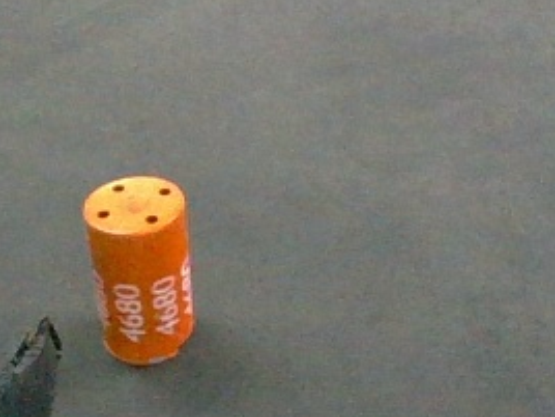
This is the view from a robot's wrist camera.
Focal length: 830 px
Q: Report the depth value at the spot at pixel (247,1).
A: About 84.0 cm.
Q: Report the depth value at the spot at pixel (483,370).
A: About 40.8 cm.
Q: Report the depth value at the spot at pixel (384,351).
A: About 41.6 cm.
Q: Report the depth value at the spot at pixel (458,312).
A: About 44.1 cm.
